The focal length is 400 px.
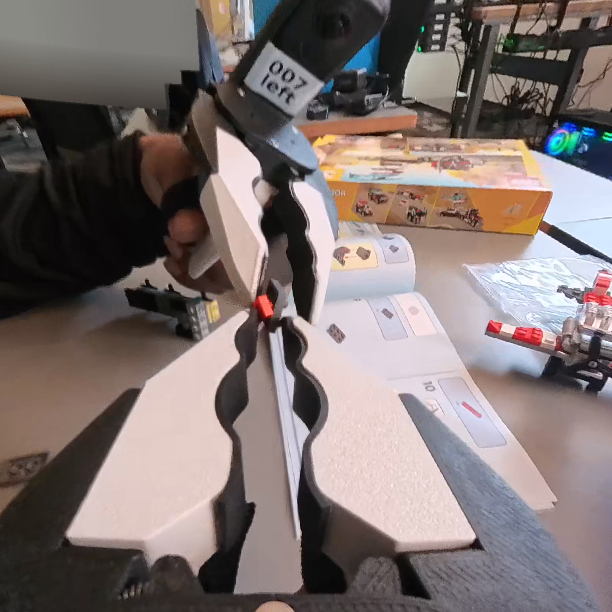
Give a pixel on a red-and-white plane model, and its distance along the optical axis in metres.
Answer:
(590, 338), 0.241 metres

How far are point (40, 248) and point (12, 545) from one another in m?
0.292

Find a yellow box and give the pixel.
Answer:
(434,188)

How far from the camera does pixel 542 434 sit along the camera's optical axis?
0.763 feet

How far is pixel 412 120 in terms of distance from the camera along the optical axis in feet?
3.726

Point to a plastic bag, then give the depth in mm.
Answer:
(533, 287), 356 mm

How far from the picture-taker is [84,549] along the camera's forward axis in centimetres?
5.6

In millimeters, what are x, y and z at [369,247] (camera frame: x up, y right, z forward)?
(46, 52, 354)

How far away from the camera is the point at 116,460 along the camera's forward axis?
71 millimetres

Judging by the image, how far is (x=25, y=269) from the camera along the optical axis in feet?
0.958

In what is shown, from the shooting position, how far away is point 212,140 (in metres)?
0.203

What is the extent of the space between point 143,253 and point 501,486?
297 mm

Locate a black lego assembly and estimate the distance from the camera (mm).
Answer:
(180, 310), 292 mm

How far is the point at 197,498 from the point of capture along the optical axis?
0.065 metres

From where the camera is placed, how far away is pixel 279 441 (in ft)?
0.739

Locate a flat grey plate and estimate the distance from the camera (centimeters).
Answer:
(22, 467), 20.5 centimeters

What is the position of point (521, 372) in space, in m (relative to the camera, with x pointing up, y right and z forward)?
(-0.047, 0.142, 0.276)
